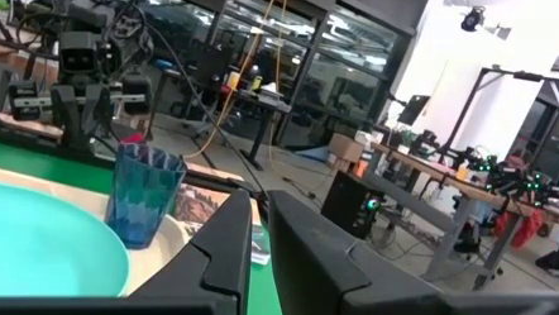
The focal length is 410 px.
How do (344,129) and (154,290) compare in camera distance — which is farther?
(344,129)

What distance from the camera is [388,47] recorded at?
17.719 feet

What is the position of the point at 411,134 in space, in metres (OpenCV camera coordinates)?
(1.179, -0.209, 3.889)

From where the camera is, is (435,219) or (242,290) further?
(435,219)

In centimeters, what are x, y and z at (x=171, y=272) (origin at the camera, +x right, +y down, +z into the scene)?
(-1.7, 1.8, 6.4)

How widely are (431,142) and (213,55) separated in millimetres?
2269

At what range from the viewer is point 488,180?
10.797 feet

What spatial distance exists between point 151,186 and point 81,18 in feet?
0.866

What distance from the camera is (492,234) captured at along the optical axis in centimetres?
348.7

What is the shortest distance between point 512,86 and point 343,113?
191.9 centimetres

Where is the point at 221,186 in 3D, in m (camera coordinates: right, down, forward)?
(-0.118, 0.058, 0.825)

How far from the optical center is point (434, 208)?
10.751ft

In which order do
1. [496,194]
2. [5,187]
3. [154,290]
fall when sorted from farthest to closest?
[496,194]
[5,187]
[154,290]

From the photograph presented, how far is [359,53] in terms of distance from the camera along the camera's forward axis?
525.8 cm

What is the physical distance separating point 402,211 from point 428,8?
2.974 m

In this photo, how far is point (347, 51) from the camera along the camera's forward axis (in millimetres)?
5185

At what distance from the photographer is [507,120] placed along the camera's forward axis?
13.408 ft

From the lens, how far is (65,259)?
15.85 inches

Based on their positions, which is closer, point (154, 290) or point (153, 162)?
point (154, 290)

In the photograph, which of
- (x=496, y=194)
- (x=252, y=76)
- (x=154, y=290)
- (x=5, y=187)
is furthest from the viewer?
(x=252, y=76)

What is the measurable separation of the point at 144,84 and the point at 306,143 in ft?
15.661

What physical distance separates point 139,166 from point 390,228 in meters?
3.753

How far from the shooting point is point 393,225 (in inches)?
156.34
